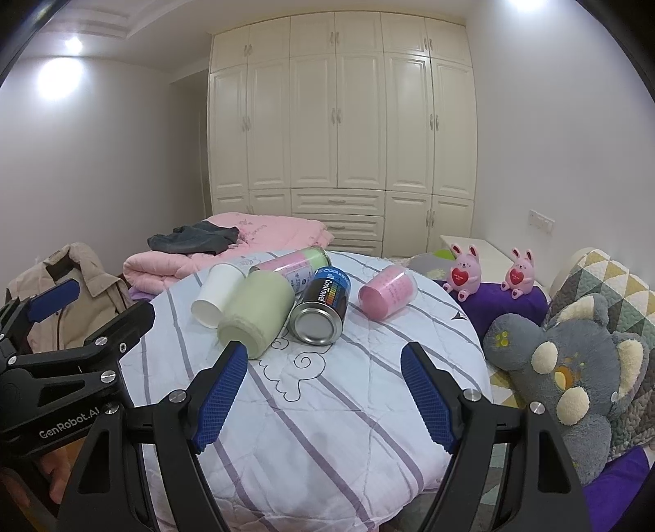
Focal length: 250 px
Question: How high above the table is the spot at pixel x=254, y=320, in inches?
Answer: 2.0

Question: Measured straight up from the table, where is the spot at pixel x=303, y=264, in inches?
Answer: 2.0

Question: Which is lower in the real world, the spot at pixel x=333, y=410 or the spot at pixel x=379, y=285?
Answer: spot at pixel x=333, y=410

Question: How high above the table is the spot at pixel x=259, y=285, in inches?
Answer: 2.5

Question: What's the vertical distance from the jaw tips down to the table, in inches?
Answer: 4.5

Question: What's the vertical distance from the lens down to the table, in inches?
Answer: 8.0

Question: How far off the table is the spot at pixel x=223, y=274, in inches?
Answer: 2.2

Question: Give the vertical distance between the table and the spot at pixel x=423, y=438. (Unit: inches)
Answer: 0.0

